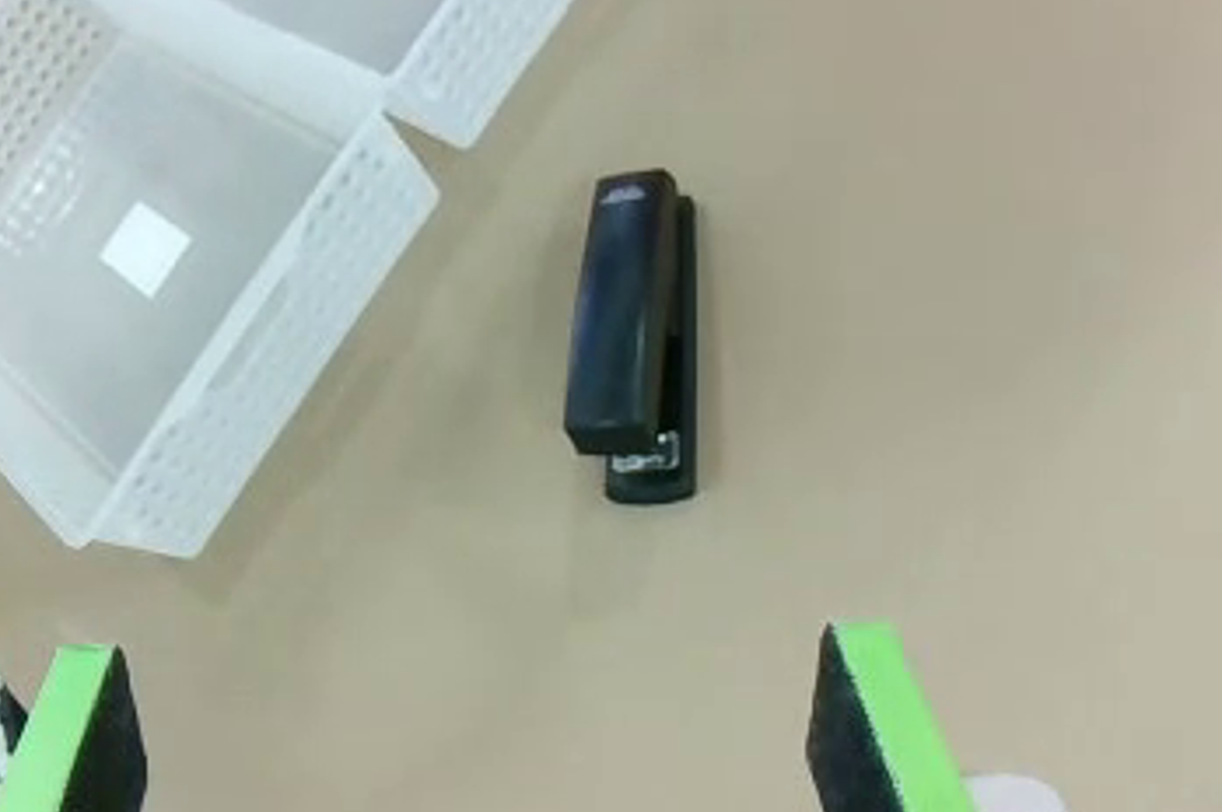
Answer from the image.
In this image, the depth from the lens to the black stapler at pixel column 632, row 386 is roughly 41.1 centimeters.
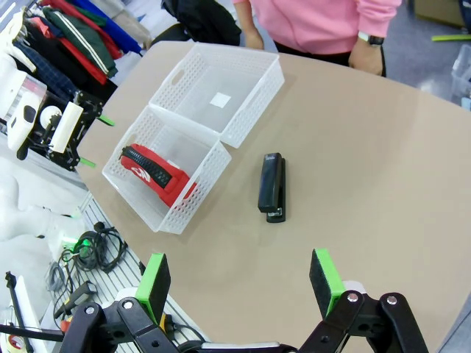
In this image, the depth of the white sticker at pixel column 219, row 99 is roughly 63.5 centimeters.
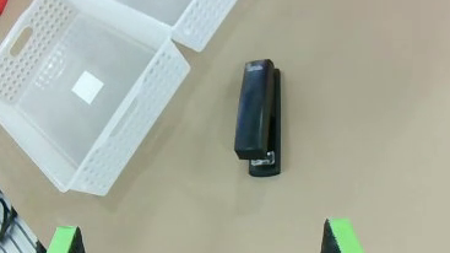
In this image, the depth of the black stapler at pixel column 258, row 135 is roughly 41.0 centimeters.
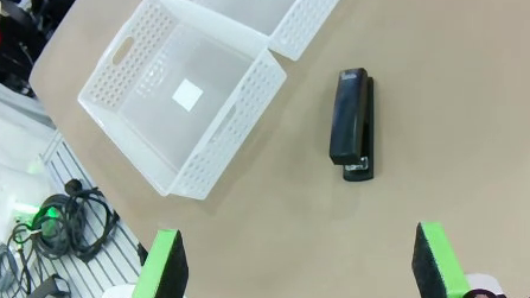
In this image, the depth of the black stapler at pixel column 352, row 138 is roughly 41.2 centimeters.
